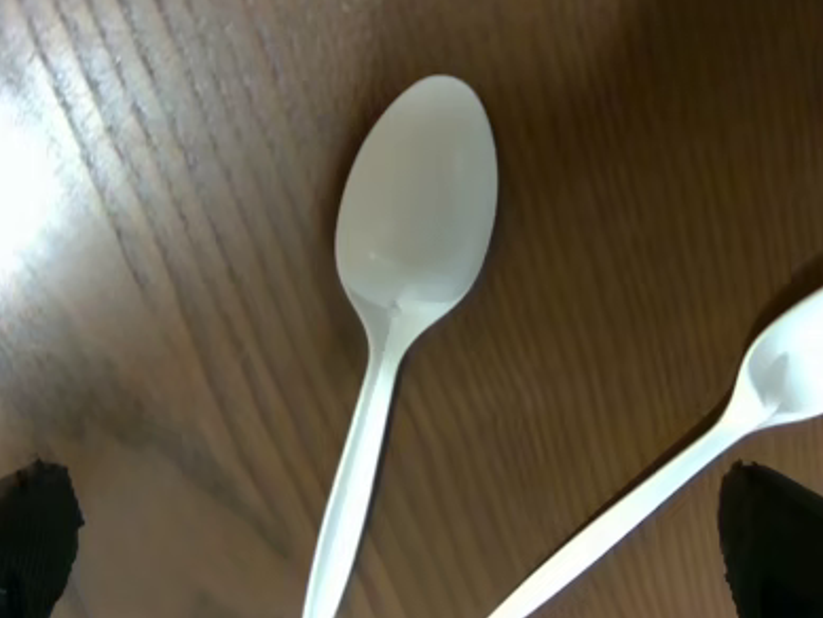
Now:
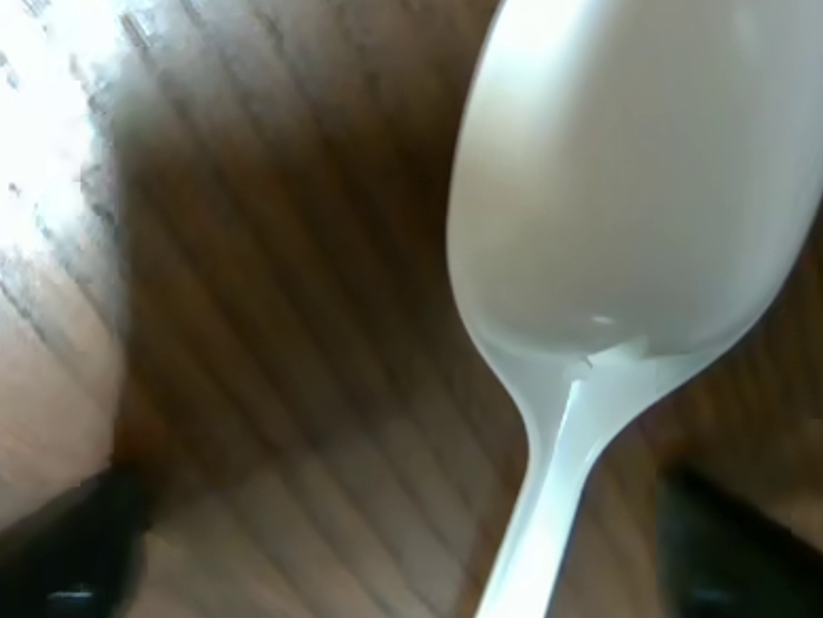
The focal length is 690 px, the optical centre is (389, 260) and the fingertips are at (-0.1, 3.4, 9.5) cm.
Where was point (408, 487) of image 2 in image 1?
[310, 384]
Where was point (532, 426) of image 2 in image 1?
[371, 340]
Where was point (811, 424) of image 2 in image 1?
[512, 366]
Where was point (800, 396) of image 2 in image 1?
[505, 350]
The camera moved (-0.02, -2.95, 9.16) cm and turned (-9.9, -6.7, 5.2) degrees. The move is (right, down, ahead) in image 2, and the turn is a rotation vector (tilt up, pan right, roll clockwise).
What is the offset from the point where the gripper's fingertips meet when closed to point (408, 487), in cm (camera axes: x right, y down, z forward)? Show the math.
In image 1: (310, 384)
Lens distortion: small
Corrected for the turn = (310, 384) rotated by (9.9, 6.7, -5.2) degrees = (398, 266)
Disparity in y = 266 - 487 = -221 px
Pixels from centre = 266 - 260 = 6 px
Depth = (focal length * move down - pixels from centre * move ahead) / disparity = (690 * (-2.95) - 6 * 9.16) / (-221) = (-2035.5 - 54.96) / (-221) = -2090.46 / (-221) = 9.5 cm
Right of the camera = (x - centre x) * depth / focal length = (408 - 389) * 9.5 / 690 = 0.3 cm
Down from the camera = (y - centre y) * depth / focal length = (487 - 260) * 9.5 / 690 = 3.1 cm
Offset = (right, down, depth) - fingertips = (0.3, 3.1, 9.5) - (-0.1, 3.4, 9.5) = (0.4, -0.3, 0.0) cm
Between the fingers? yes
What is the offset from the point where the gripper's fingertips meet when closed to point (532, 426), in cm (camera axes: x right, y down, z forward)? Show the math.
In image 1: (371, 340)
Lens distortion: small
Corrected for the turn = (371, 340) rotated by (9.9, 6.7, -5.2) degrees = (454, 218)
Disparity in y = 218 - 426 = -208 px
Pixels from centre = 218 - 260 = -42 px
Depth = (focal length * move down - pixels from centre * move ahead) / disparity = (690 * (-2.95) - (-42) * 9.16) / (-208) = (-2035.5 - (-384.72)) / (-208) = -1650.78 / (-208) = 7.9 cm
Right of the camera = (x - centre x) * depth / focal length = (532 - 389) * 7.9 / 690 = 1.6 cm
Down from the camera = (y - centre y) * depth / focal length = (426 - 260) * 7.9 / 690 = 1.9 cm
Offset = (right, down, depth) - fingertips = (1.6, 1.9, 7.9) - (-0.1, 3.4, 9.5) = (1.7, -1.5, -1.6) cm
Between the fingers? no
